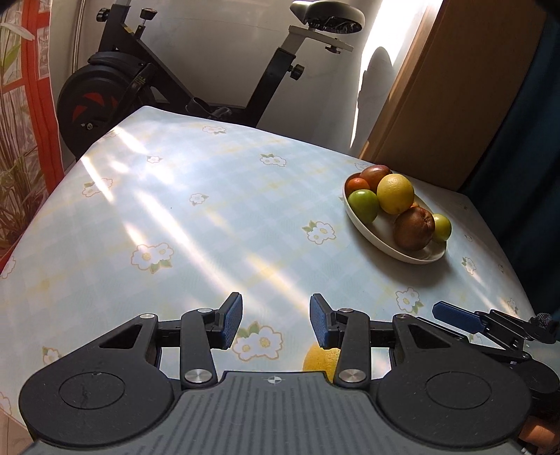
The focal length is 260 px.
the spot at (91, 132) depth from viewpoint (millimeters): 748
the spot at (499, 205) depth (millimeters): 527
estimated 3D distance, the spot at (450, 200) to the spot at (91, 132) (millimeters): 1186
d(the spot at (335, 198), the spot at (342, 319)) (millimeters): 313
depth of the spot at (335, 198) (millimeters): 395
front-most of the spot at (70, 329), the spot at (450, 200): spot at (70, 329)
